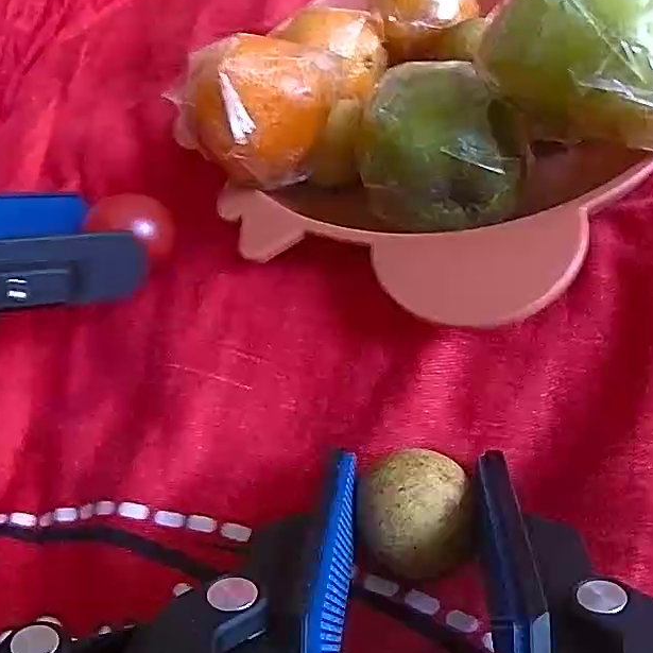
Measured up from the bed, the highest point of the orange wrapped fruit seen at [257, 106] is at 4.4cm.
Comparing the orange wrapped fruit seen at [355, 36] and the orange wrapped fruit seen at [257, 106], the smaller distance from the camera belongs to the orange wrapped fruit seen at [257, 106].
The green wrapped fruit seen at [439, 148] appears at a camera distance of 14.5cm.
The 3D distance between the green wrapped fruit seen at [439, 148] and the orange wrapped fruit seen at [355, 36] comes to 7.0cm.
